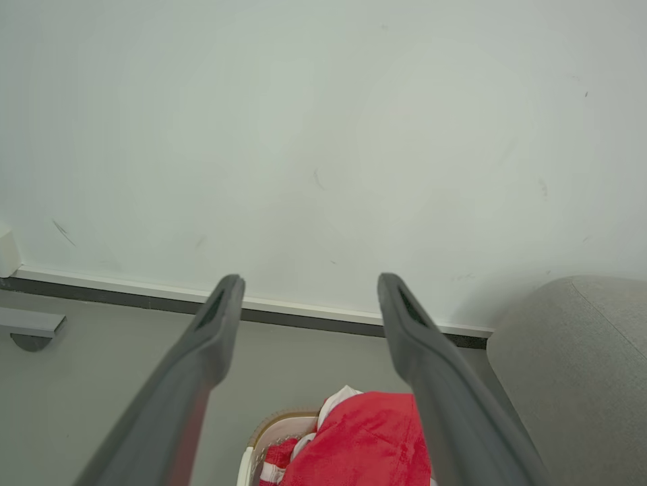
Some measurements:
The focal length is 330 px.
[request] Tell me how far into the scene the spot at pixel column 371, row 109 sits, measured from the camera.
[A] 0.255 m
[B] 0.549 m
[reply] [B]
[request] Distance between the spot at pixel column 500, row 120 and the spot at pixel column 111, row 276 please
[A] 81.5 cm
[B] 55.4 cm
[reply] [A]
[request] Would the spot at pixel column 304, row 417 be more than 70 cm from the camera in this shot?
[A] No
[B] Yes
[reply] [A]
